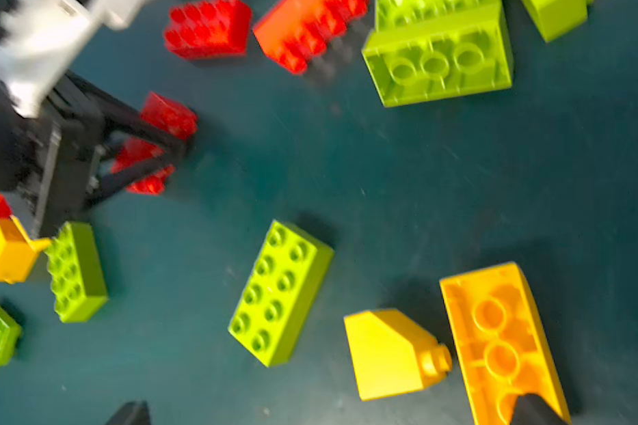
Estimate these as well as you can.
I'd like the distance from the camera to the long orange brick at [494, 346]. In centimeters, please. 18.1
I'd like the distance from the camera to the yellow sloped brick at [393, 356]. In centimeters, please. 19.2
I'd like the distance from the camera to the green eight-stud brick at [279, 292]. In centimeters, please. 24.4
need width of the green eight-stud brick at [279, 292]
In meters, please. 0.037
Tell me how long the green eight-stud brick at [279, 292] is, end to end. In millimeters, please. 67
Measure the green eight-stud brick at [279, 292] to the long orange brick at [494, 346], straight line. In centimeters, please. 10.9
